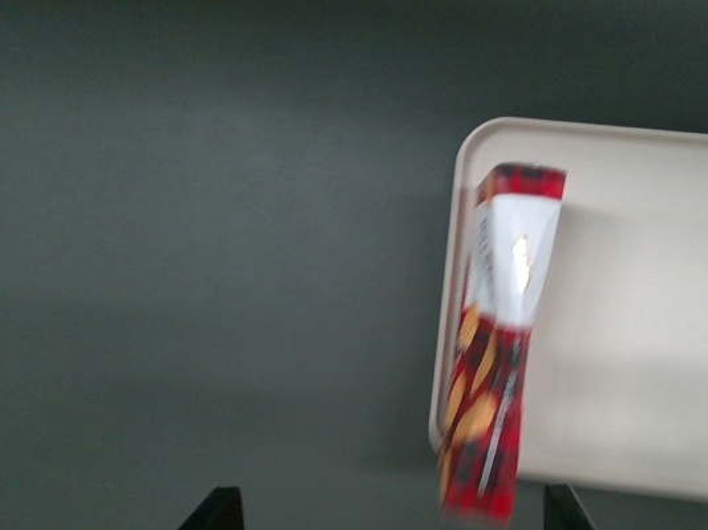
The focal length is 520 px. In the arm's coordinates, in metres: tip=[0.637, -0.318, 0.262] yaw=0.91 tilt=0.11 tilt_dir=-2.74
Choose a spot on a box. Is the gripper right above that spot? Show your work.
Box: pixel (493, 347)
Going straight down, the gripper lands at: (439, 358)
Offset right in the picture ≈ 0.039 m
Offset up in the picture ≈ 0.021 m
Picture right, in the arm's axes = (cos(yaw), sin(yaw)) = (cos(0.91), sin(0.91)) = (0.614, 0.790)
Picture up, in the arm's axes = (-sin(yaw), cos(yaw)) = (-0.790, 0.614)
Move = offset right × picture right + offset up × picture up = 0.039 × (0.614, 0.790) + 0.021 × (-0.790, 0.614) = (0.007, 0.044) m
Goal = tip + move = (0.637, -0.318) + (0.007, 0.044) = (0.644, -0.274) m
Distance to move = √(0.007² + 0.044²) = 0.045 m
Lined up (within 0.02 m)? 0.045 ≥ 0.02, so no
